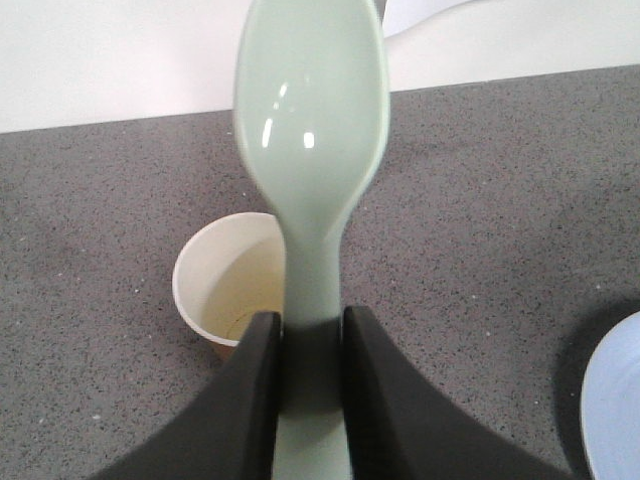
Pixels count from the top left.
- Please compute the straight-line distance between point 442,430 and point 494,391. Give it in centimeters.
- 34.6 centimeters
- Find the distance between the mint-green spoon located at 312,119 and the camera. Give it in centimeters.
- 12.0 centimeters
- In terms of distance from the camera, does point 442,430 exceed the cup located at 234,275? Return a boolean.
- false
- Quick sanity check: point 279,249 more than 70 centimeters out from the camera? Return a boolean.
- false
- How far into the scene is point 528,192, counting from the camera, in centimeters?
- 48.7 centimeters
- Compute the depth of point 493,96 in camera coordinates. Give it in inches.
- 21.8 inches
